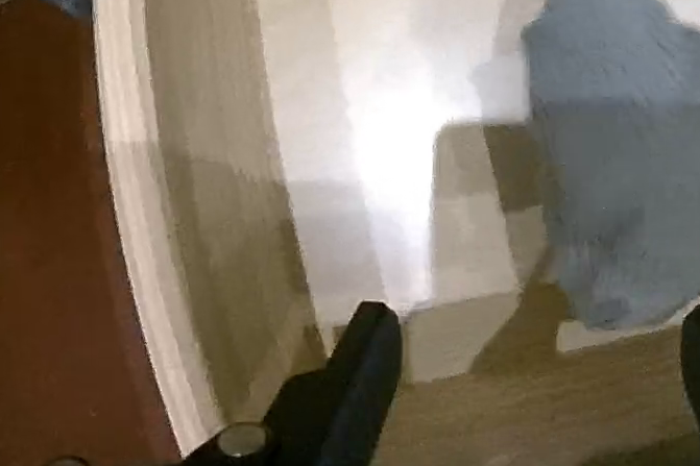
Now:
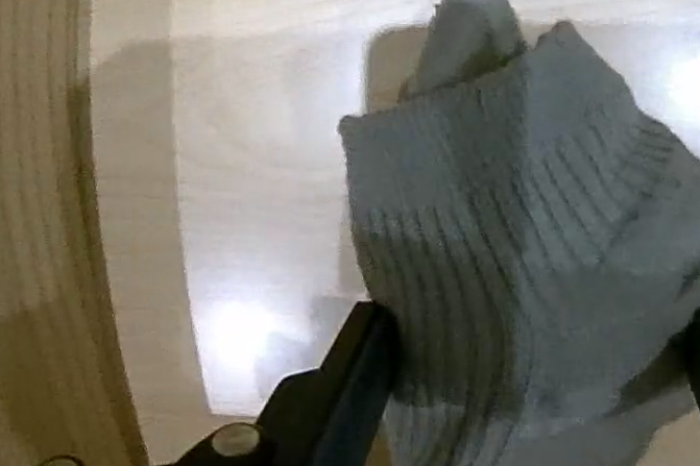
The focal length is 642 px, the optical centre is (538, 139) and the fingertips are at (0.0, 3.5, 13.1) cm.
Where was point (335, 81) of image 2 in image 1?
[460, 43]
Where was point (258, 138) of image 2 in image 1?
[409, 89]
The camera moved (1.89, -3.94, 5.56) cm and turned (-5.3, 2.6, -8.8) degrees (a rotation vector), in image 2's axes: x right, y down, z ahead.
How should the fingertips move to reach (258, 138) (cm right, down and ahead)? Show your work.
Match in image 1: (409, 89)
Lens distortion: too large to triangulate
Depth ≈ 13.6 cm
Right of the camera ≈ -6.4 cm
Down from the camera ≈ 0.0 cm
Offset = (right, down, depth) − fingertips = (-6.4, 0.0, 13.6) − (0.0, 3.5, 13.1) = (-6.4, -3.5, 0.5) cm
Between the fingers? no
